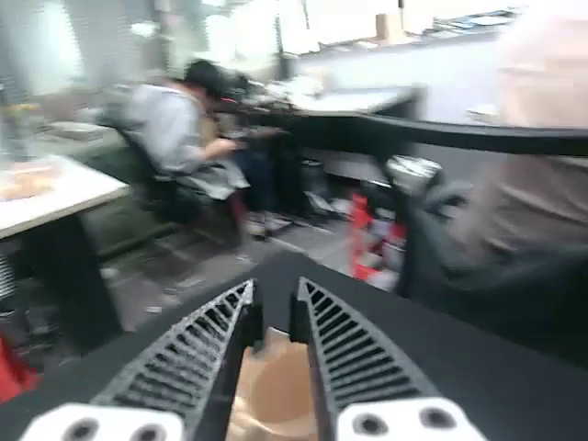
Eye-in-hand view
<question>If I'm looking through this camera, how far away is the point at (461, 81)? Tell me briefly.</question>
<answer>6.6 ft, roughly.</answer>
<question>I want to know how far the point at (62, 69) is from the camera. Tell me briefly.</question>
<answer>Estimated at 6.3 ft.</answer>
<question>I need to know: is the point at (319, 220) over 10 ft from the camera?</question>
<answer>No</answer>
<question>Less than 10 ft from the camera: is that where the point at (197, 191) is?</question>
<answer>Yes</answer>
<question>farther from camera: the point at (541, 407) or the point at (451, 272)? Tell me briefly.</question>
<answer>That's the point at (451, 272).</answer>
<question>Distance of the point at (259, 102) from the lens? Tell me briefly.</question>
<answer>Close to 7.1 ft.</answer>
